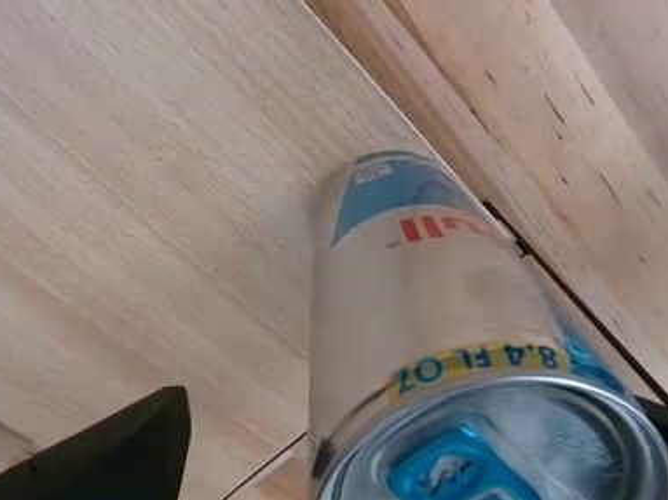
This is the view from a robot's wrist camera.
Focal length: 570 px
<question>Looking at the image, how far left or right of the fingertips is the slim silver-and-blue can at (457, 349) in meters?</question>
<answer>right by 0.004</answer>
